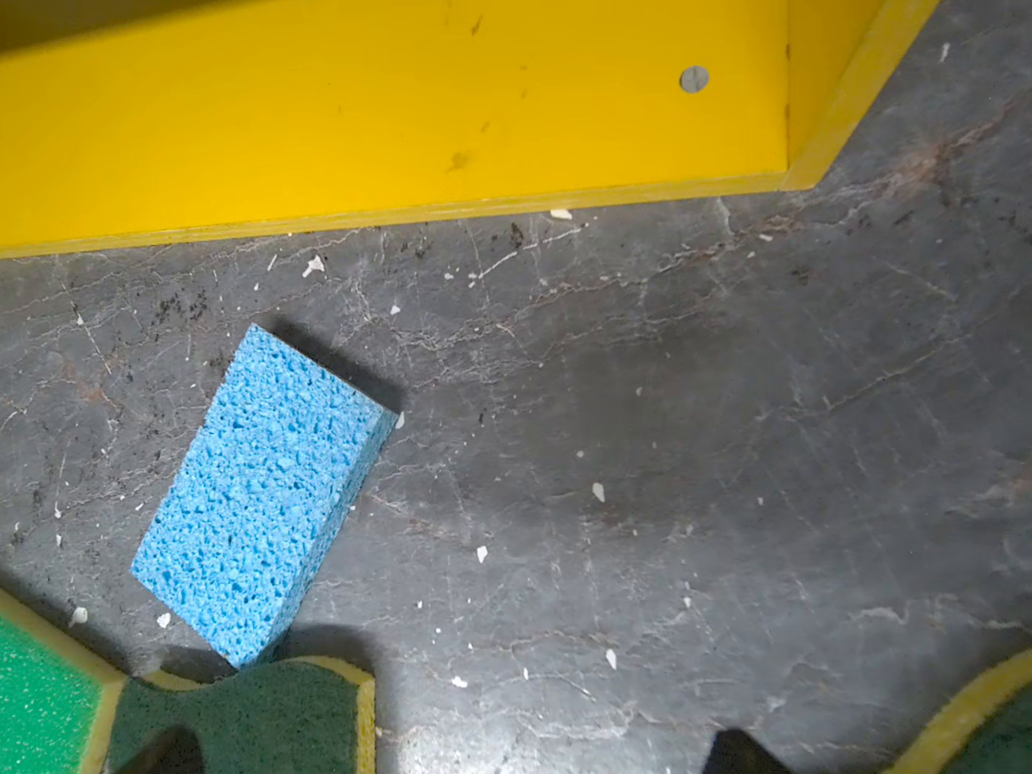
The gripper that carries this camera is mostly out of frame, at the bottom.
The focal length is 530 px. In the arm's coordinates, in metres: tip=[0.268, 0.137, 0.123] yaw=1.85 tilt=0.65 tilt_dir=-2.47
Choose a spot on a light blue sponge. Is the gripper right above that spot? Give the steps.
Light blue sponge: at (286, 447)
Spot straight below the gripper: (537, 625)
Error right in the picture ≈ -0.103 m
Error up in the picture ≈ 0.067 m
Picture right, in the arm's axes = (cos(yaw), sin(yaw)) = (cos(1.85), sin(1.85)) = (-0.276, 0.961)
Picture up, in the arm's axes = (-sin(yaw), cos(yaw)) = (-0.961, -0.276)
Move = error right × picture right + error up × picture up = -0.103 × (-0.276, 0.961) + 0.067 × (-0.961, -0.276) = (-0.036, -0.117) m
Target = tip + move = (0.268, 0.137) + (-0.036, -0.117) = (0.232, 0.020) m
Distance to move = √((-0.036)² + (-0.117)²) = 0.122 m
Lined up (within 0.02 m)? 0.122 ≥ 0.02, so no
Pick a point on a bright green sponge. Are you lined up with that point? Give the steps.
Bright green sponge: at (9, 695)
Spot straight below the gripper: (537, 625)
Error right in the picture ≈ -0.241 m
Error up in the picture ≈ -0.036 m
Picture right, in the arm's axes = (cos(yaw), sin(yaw)) = (cos(1.85), sin(1.85)) = (-0.276, 0.961)
Picture up, in the arm's axes = (-sin(yaw), cos(yaw)) = (-0.961, -0.276)
Move = error right × picture right + error up × picture up = -0.241 × (-0.276, 0.961) + (-0.036) × (-0.961, -0.276) = (0.101, -0.222) m
Target = tip + move = (0.268, 0.137) + (0.101, -0.222) = (0.369, -0.085) m
Distance to move = √(0.101² + (-0.222)²) = 0.244 m
Lined up (within 0.02 m)? 0.244 ≥ 0.02, so no
